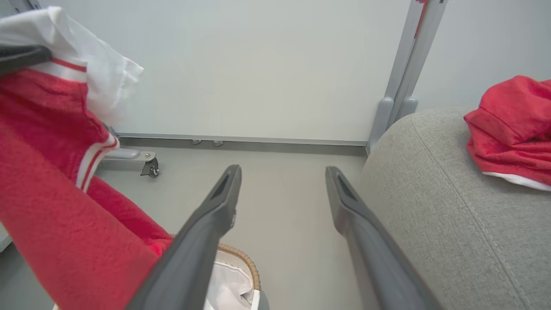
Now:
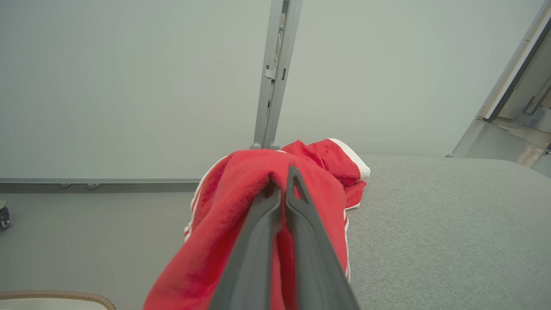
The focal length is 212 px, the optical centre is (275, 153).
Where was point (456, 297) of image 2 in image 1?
out of view
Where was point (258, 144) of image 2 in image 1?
[390, 99]
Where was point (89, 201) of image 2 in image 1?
[216, 156]
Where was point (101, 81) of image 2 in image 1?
[224, 32]
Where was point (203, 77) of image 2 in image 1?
[331, 9]
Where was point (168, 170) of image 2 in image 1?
[284, 128]
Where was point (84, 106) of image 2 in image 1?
[209, 62]
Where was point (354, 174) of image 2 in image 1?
out of view
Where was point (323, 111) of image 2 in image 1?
[499, 43]
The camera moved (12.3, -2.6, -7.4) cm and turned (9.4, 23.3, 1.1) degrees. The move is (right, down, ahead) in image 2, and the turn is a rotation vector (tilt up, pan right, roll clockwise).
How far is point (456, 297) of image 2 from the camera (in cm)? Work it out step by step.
Same point in image 1: out of view, so can't triangulate
Estimated depth: about 25.1 cm
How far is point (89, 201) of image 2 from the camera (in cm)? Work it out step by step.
Same point in image 1: (216, 156)
Lens distortion: too large to triangulate
Estimated depth: about 69.7 cm
